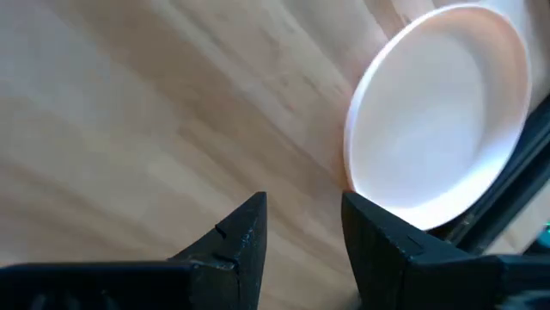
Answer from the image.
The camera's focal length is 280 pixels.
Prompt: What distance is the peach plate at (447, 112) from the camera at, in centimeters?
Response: Depth: 25.2cm.

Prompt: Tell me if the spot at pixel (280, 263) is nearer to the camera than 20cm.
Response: No

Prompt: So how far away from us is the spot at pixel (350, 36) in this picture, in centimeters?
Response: The depth is 19.6cm.

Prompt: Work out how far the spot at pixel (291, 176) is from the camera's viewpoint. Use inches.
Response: Around 8.6in.

